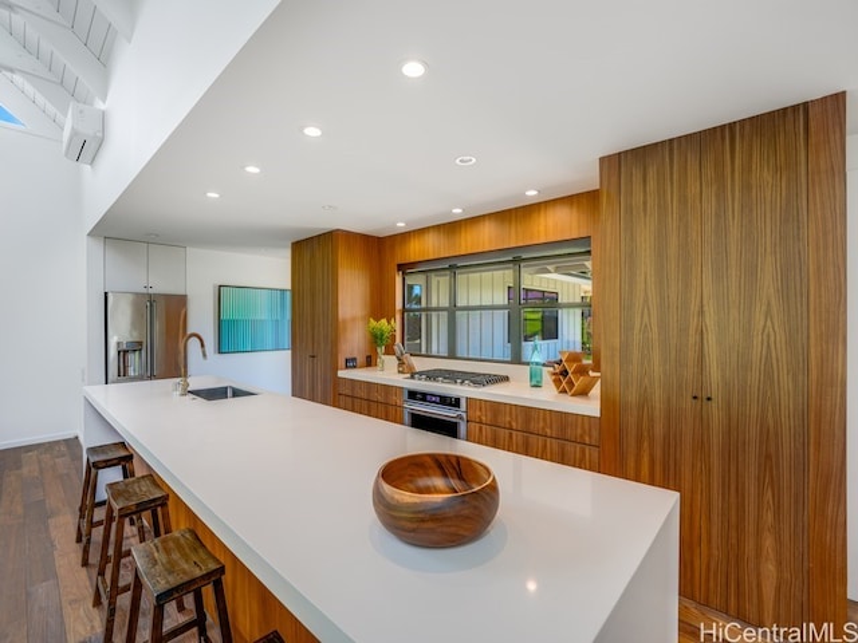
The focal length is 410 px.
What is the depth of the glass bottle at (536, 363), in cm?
300.4
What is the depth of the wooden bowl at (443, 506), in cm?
89.2
